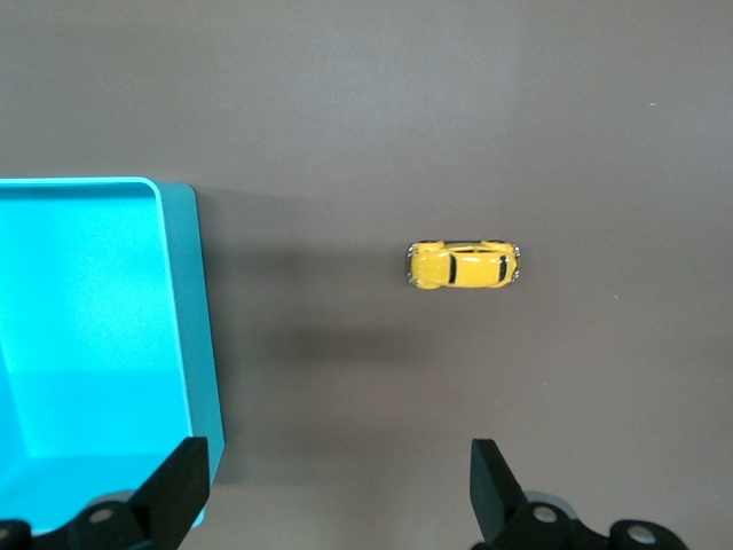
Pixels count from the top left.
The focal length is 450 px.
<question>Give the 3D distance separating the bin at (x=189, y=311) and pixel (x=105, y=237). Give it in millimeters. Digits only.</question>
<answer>128</answer>
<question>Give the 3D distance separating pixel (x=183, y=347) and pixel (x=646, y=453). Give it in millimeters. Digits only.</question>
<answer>536</answer>
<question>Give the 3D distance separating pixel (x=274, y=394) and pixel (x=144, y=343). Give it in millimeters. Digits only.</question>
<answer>148</answer>
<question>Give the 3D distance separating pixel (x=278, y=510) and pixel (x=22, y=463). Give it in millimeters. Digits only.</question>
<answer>288</answer>
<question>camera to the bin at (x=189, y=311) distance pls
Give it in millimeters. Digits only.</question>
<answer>402</answer>
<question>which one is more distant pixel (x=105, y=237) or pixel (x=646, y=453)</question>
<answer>pixel (x=646, y=453)</answer>
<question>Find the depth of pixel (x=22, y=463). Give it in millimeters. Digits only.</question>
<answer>487</answer>
